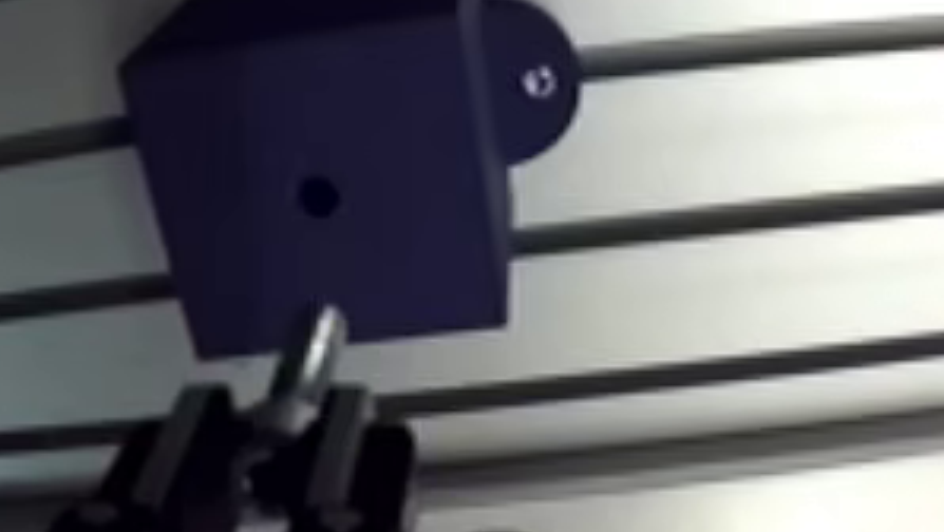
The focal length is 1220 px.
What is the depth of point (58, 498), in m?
0.40
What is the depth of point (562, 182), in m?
0.34
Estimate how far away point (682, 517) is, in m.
0.38
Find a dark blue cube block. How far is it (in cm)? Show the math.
Location: (312, 115)
Edges: (151, 182), (493, 133)
Span in pixels = √((493 − 151)² + (182 − 133)²) = 345 px
True span ≈ 7.6 cm
Depth = focal length × true span / span in pixels = 1220 × 7.6 / 345 = 26.9 cm
